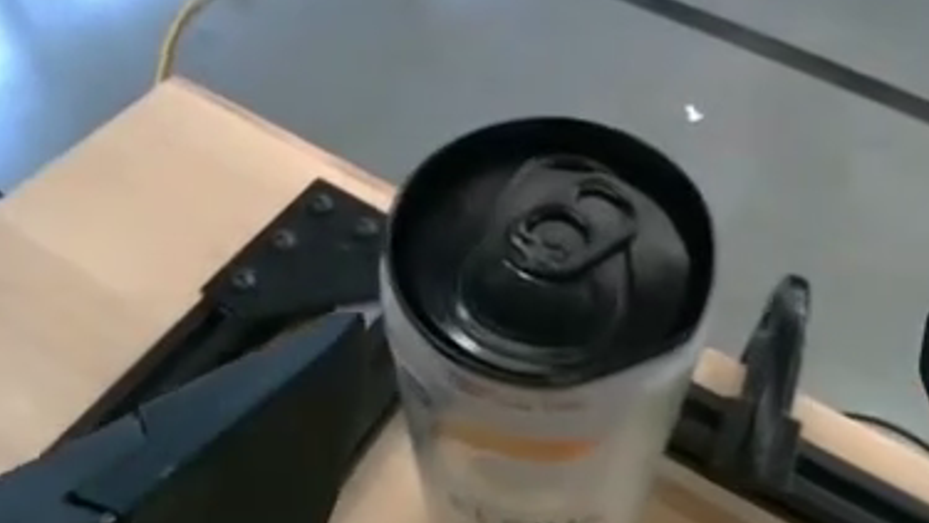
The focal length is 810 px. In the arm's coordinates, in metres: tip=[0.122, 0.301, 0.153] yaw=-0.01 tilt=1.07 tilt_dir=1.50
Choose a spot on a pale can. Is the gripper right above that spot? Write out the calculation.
Pale can: pixel (538, 387)
Going straight down, the gripper lands at: (632, 417)
Error right in the image: about -0.015 m
Error up in the image: about -0.001 m
Image right, in the arm's axes = (cos(yaw), sin(yaw)) = (cos(-0.01), sin(-0.01)) = (1.000, -0.010)
Image up, in the arm's axes = (-sin(yaw), cos(yaw)) = (0.010, 1.000)
Move = error right * image right + error up * image up = -0.015 * (1.000, -0.010) + (-0.001) * (0.010, 1.000) = (-0.015, -0.001) m
New position = tip + move = (0.122, 0.301) + (-0.015, -0.001) = (0.107, 0.300) m
Distance to move = sqrt((-0.015)^2 + (-0.001)^2) = 0.015 m
Lined up (within 0.02 m)? 0.015 < 0.02, so yes
